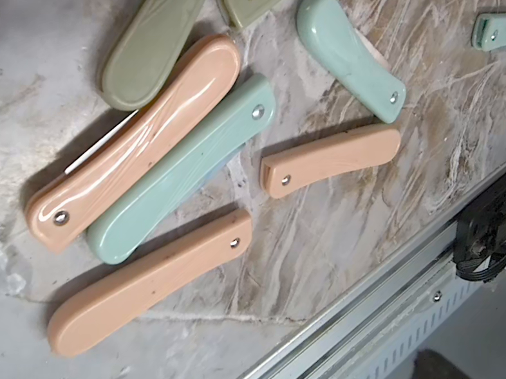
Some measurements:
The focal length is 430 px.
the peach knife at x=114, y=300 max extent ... 9.7 centimetres
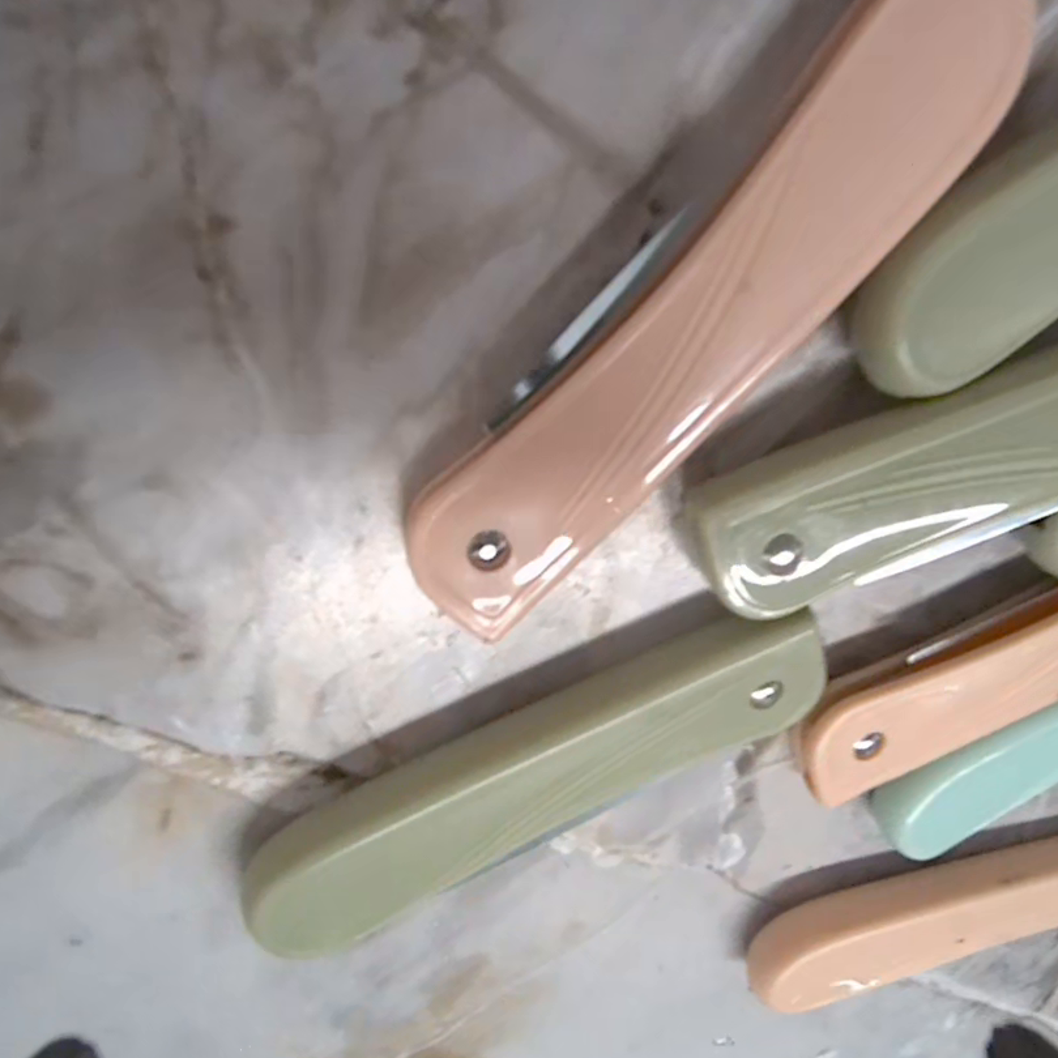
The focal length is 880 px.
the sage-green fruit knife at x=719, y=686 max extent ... 9.6 centimetres
